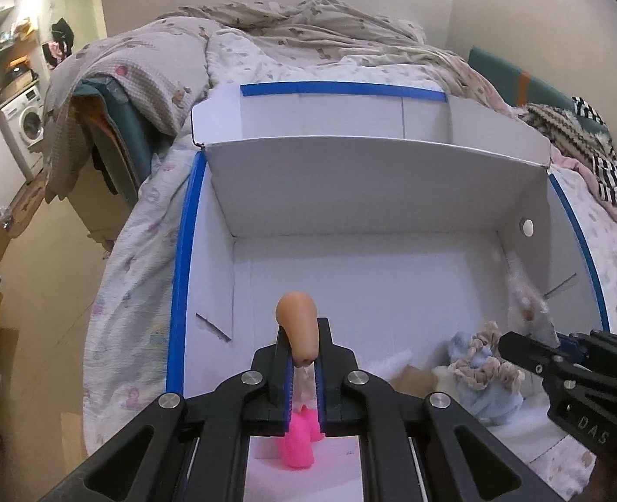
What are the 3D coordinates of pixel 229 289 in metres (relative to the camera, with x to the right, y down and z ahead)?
(-0.071, 0.034, 0.234)

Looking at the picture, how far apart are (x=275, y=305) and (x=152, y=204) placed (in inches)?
9.65

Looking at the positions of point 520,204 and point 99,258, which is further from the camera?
point 99,258

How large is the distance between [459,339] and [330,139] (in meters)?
0.20

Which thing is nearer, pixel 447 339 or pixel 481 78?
pixel 447 339

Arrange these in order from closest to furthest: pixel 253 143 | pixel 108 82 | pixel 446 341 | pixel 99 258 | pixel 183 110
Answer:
1. pixel 253 143
2. pixel 446 341
3. pixel 108 82
4. pixel 183 110
5. pixel 99 258

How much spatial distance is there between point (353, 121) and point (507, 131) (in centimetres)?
22.5

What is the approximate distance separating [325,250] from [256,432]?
0.21 m

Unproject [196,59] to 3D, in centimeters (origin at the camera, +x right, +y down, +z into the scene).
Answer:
(-30.8, -53.6, 56.3)

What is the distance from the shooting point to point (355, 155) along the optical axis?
0.19m

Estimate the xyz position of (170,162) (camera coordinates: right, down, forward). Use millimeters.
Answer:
(-229, -148, 387)

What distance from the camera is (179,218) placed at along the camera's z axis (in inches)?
12.89

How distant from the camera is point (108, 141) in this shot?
33.2cm

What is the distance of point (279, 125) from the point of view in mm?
360

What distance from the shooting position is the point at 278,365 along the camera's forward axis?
0.292ft

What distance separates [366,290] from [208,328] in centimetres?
14.9

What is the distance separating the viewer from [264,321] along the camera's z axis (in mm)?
234

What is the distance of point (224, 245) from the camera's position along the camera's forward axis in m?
0.23

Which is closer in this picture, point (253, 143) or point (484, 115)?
point (253, 143)

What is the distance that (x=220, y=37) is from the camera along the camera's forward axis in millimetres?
678

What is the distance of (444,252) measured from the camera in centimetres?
27.2

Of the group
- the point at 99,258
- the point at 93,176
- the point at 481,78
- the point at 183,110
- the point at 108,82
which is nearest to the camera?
the point at 108,82

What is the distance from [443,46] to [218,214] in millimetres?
1894
